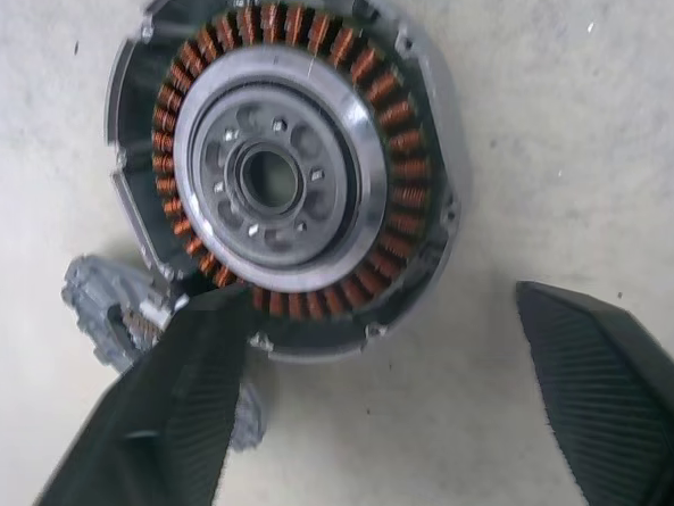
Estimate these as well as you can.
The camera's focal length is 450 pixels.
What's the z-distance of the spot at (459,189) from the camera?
9.7 centimetres.
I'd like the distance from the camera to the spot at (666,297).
9.6 centimetres.
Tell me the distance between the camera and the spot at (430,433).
12.6 centimetres.
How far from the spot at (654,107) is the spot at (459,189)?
3.8 centimetres.
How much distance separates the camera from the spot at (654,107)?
8.4 centimetres.
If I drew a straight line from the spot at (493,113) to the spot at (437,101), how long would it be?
1.4 centimetres.
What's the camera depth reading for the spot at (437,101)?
8.9 centimetres.
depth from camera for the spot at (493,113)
9.4 centimetres.
